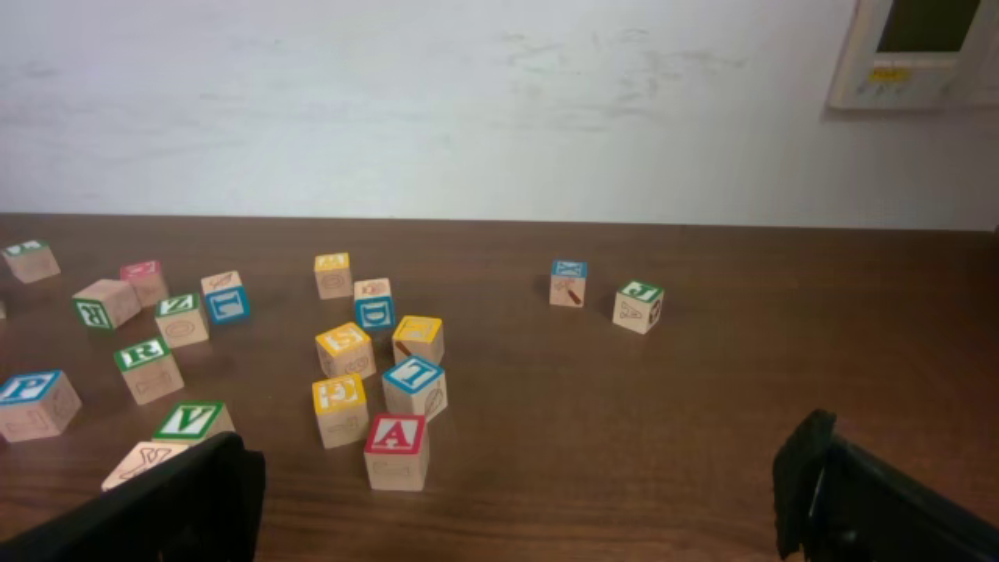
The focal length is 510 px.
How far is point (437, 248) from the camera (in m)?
0.564
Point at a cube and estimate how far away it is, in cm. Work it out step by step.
Position in the image: (39, 400)
Edge pixels: (33, 374), (43, 436)
Span in pixels = sqrt((43 - 33)^2 + (436 - 374)^2) = 63 px
Real span ≈ 4.0 cm
Distance from the camera = focal length * real span / span in pixels = 510 * 4.0 / 63 = 32.4 cm
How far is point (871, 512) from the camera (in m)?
0.072
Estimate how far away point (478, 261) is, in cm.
54.1
